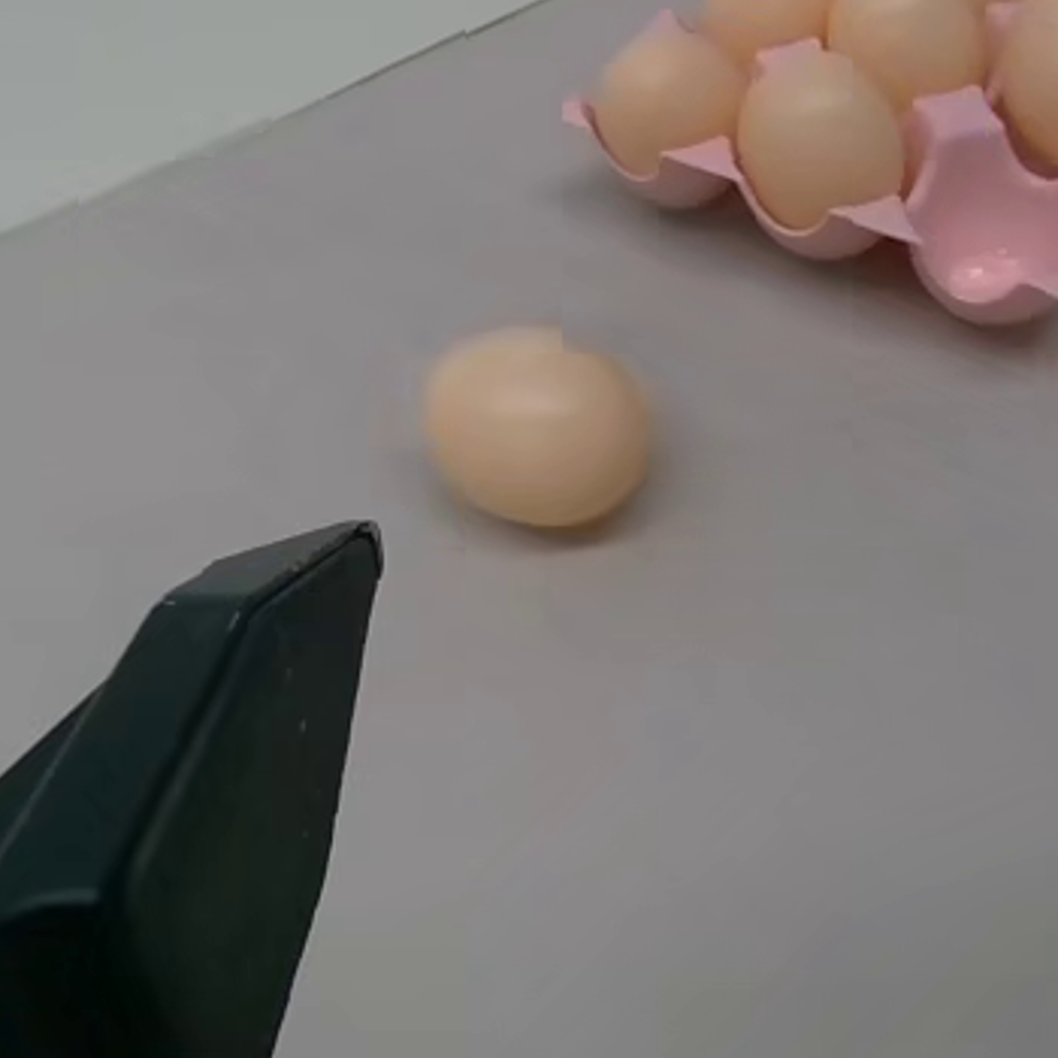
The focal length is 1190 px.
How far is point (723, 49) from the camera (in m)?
0.311
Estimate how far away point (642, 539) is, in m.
0.239
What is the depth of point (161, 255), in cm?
30.5
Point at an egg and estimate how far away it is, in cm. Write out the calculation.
Location: (823, 149)
Edge pixels: (741, 166), (889, 105)
Span in pixels = √((889 - 741)² + (166 - 105)²) = 160 px
Actual span ≈ 3.7 cm
Depth = focal length · actual span / span in pixels = 1190 · 3.7 / 160 = 27.5 cm
